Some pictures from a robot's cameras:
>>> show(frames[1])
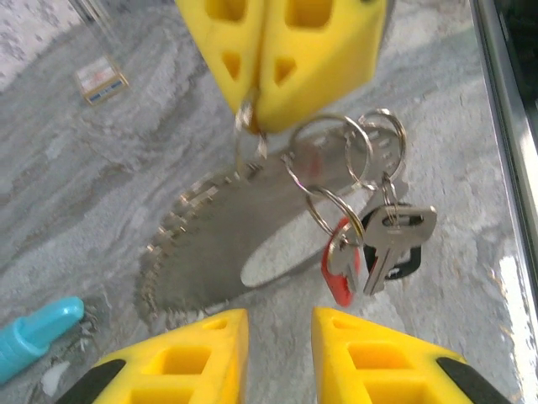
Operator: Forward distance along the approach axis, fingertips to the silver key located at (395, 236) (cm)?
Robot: Depth-wise, along the approach, the silver key located at (395, 236) lies in front of the fingers by 3.6 cm.
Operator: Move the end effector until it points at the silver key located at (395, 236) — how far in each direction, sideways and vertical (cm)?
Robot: In the wrist camera view, aligning the jaws with the silver key located at (395, 236) takes a move of 4.4 cm to the right and 0.8 cm up.
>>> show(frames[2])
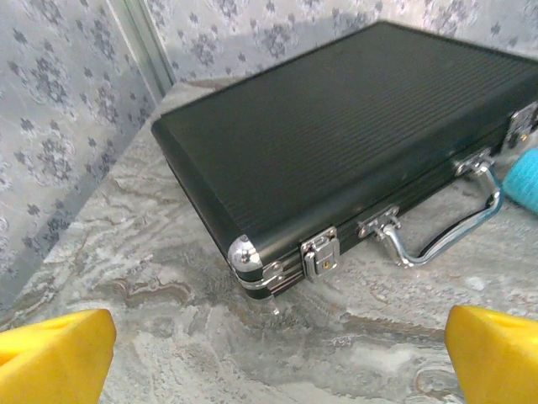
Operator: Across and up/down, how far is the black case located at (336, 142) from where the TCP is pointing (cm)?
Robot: Lining the jaws up with the black case located at (336, 142) requires a translation of 4.3 cm to the right and 0.8 cm up.
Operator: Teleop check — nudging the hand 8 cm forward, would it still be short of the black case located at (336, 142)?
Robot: yes
